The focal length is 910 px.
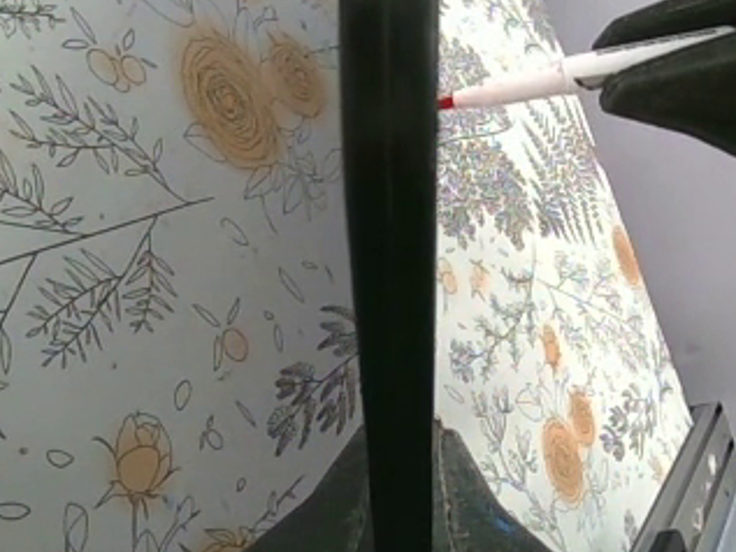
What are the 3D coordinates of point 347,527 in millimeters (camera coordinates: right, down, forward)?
(-2, 28, 99)

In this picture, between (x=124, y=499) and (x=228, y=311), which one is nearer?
(x=124, y=499)

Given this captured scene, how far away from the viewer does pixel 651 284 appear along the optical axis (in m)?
0.65

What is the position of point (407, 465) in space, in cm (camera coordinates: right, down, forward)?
(0.3, 1.6, 7.7)

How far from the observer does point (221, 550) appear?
0.698 ft

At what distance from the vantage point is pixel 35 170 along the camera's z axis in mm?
205

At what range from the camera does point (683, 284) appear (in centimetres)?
63.6

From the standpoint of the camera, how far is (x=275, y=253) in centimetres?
26.7

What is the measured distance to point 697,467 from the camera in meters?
0.57

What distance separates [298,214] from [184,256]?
57mm

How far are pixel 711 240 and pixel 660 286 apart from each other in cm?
4.9

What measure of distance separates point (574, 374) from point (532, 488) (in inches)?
3.61

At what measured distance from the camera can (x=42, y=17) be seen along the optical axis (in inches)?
8.72

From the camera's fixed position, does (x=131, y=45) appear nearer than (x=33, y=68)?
No

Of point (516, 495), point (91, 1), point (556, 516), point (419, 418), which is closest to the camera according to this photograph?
point (419, 418)

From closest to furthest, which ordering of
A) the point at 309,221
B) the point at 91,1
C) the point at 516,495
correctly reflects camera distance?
the point at 91,1 → the point at 309,221 → the point at 516,495

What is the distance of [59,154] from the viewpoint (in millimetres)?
211

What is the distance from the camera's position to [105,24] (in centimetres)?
23.9

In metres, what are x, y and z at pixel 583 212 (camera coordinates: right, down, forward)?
(0.127, -0.037, 0.532)

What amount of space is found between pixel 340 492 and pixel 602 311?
41.4 cm

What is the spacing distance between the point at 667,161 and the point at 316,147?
39.0 cm

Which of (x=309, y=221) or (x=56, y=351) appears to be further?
(x=309, y=221)

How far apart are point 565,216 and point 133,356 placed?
33.5 cm
